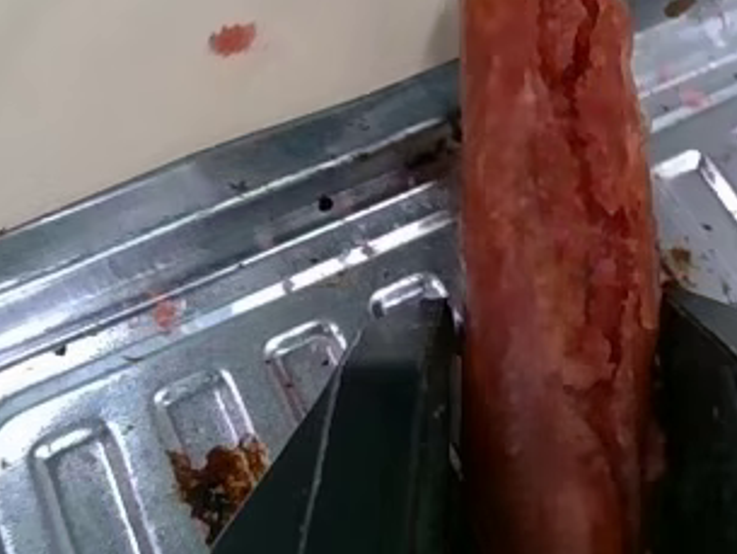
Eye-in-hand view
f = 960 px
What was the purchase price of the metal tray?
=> The price cannot be determined from the photo.
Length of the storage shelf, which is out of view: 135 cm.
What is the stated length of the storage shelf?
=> 135 cm.
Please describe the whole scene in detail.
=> A long, reddish, sausage-like item with a cracked surface extends from the top to the bottom of the view, with a dark gripper finger on either side. Beneath it is a shiny metal surface with raised ridges, marked by brown residue and reddish spots. A plain cream-coloured surface with a red spot occupies the upper left.
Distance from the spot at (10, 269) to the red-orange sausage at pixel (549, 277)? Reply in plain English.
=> They're about 6.7 cm apart.
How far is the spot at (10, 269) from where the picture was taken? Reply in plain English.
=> Depth: 11.7 cm.
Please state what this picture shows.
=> The picture shows a reddish sausage-like item between two dark gripper fingers above a soiled, ridged metal surface.
